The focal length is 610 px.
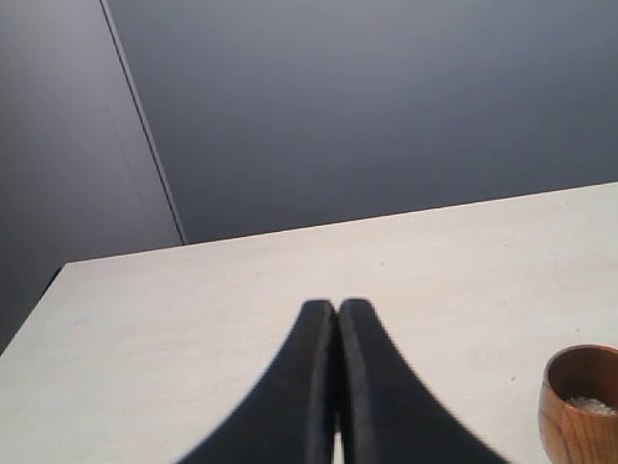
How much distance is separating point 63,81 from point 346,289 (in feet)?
2.131

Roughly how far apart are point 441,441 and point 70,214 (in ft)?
3.919

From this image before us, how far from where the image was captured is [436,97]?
3.280 ft

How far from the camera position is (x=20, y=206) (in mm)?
1170

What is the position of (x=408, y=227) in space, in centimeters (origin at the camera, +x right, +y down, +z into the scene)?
(12.7, -0.6, 77.2)

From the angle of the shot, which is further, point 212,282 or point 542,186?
point 542,186

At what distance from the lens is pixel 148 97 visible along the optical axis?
1.032 meters

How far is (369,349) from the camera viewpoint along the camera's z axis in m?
0.096

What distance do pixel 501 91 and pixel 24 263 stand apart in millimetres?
959

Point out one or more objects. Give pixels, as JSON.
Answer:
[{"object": "cup", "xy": [600, 414]}]

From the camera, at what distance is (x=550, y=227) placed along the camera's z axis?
2.335 feet

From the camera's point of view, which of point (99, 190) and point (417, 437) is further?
point (99, 190)

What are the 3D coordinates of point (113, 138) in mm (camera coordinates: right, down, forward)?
(-343, -165, 1080)

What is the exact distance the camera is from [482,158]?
1055 millimetres

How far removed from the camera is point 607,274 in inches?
24.42

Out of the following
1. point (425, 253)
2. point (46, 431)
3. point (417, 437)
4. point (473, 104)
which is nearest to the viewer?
point (417, 437)

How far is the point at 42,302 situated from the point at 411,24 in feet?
2.163

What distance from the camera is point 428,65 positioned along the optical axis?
0.972 meters
